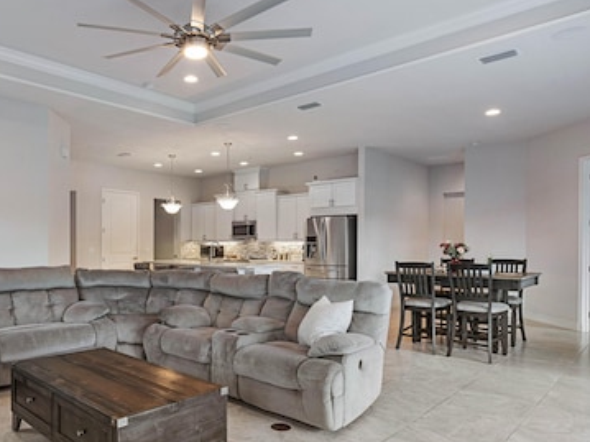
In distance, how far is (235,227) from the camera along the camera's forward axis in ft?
31.2

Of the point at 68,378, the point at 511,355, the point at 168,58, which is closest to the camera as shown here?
the point at 68,378

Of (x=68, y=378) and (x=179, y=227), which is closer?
(x=68, y=378)

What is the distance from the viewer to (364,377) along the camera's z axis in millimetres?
3285

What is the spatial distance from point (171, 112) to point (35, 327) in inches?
128

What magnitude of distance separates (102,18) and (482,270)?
14.6 ft

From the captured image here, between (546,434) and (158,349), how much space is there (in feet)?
9.53

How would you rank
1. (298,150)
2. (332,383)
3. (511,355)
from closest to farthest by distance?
(332,383) → (511,355) → (298,150)

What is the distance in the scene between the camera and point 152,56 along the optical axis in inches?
179

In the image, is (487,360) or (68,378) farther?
(487,360)

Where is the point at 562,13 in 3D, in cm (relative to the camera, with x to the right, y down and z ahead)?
(184, -145, 391)

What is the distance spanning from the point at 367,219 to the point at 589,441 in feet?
16.5

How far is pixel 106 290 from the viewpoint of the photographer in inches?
186

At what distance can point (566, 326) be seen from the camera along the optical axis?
24.3 feet

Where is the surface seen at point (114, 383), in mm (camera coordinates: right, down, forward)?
(-1017, 917, 2431)

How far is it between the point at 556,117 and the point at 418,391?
4.53 meters

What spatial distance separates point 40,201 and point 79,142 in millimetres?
2016

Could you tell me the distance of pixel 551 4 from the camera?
3.95m

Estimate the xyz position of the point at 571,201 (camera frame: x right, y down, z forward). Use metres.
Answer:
(3.74, -0.23, 7.46)

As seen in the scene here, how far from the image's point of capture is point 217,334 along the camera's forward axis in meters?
3.64

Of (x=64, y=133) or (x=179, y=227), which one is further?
(x=179, y=227)

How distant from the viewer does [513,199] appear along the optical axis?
8211 millimetres

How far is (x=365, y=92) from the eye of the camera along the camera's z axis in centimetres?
525
